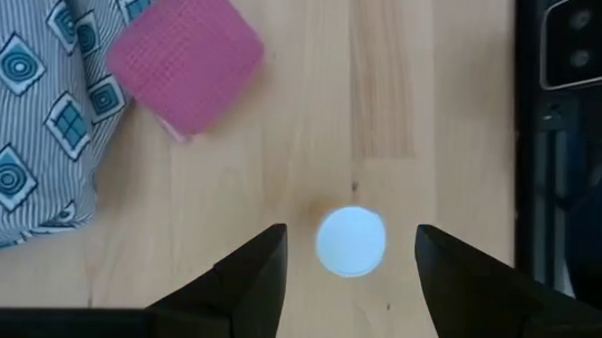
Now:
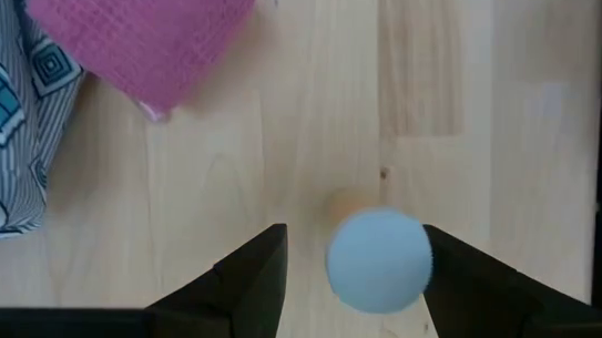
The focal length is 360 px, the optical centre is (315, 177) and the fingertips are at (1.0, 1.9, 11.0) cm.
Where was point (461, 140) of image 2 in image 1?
[413, 162]
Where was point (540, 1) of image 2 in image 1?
[467, 64]
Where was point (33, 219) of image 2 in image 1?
[87, 217]
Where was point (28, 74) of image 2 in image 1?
[88, 107]
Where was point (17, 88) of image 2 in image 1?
[84, 117]
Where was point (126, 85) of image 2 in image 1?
[171, 118]
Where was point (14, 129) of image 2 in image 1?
[82, 147]
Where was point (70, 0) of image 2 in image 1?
[140, 61]
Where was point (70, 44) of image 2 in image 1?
[136, 90]
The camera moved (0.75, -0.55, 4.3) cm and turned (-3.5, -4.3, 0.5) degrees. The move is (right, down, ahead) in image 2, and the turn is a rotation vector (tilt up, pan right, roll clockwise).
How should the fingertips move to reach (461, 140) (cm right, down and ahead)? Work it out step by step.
In image 1: (413, 162)
Lens distortion: small
With the camera's turn undone = (413, 162) rotated by (3.5, 4.3, -0.5) degrees = (443, 138)
Parallax in x = 443 - 461 = -18 px
Pixels from centre = 443 - 315 = 128 px
Depth = (focal length * move right - pixels from centre * move ahead) / parallax = (360 * 0.75 - 128 * 4.3) / (-18) = (270 - 550.4) / (-18) = -280.4 / (-18) = 15.6 cm
Right of the camera = (x - centre x) * depth / focal length = (461 - 315) * 15.6 / 360 = 6.3 cm
Down from the camera = (y - centre y) * depth / focal length = (140 - 177) * 15.6 / 360 = -1.6 cm
Offset = (right, down, depth) - fingertips = (6.3, -1.6, 15.6) - (1.0, 1.9, 11.0) = (5.3, -3.5, 4.6) cm
Between the fingers? no
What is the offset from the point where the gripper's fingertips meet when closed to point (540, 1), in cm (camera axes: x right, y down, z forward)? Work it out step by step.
In image 1: (467, 64)
Lens distortion: small
With the camera's turn undone = (467, 64) rotated by (3.5, 4.3, -0.5) degrees = (503, 33)
Parallax in x = 503 - 540 = -37 px
Pixels from centre = 503 - 315 = 188 px
Depth = (focal length * move right - pixels from centre * move ahead) / parallax = (360 * 0.75 - 188 * 4.3) / (-37) = (270 - 808.4) / (-37) = -538.4 / (-37) = 14.6 cm
Right of the camera: about 9.3 cm
Down from the camera: about -7.2 cm
Offset = (right, down, depth) - fingertips = (9.3, -7.2, 14.6) - (1.0, 1.9, 11.0) = (8.3, -9.1, 3.6) cm
Between the fingers? no
